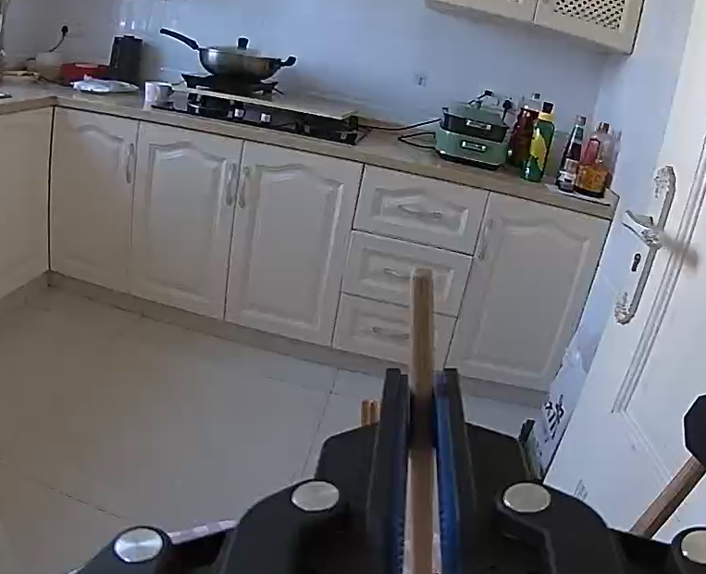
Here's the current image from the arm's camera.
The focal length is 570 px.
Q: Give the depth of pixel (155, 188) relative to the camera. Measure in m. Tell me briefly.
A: Around 1.89 meters.
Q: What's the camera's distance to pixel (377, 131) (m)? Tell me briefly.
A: Approximately 2.11 meters.
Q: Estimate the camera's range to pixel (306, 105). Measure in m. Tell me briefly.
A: Roughly 2.00 meters.
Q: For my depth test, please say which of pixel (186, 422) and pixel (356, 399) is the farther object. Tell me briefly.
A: Looks like pixel (356, 399).
